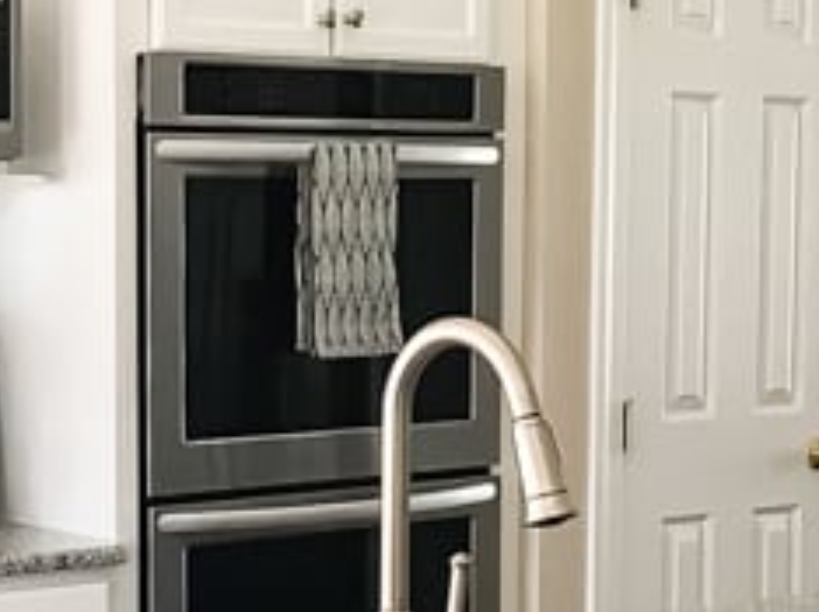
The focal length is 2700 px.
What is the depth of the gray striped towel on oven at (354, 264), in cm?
432.0
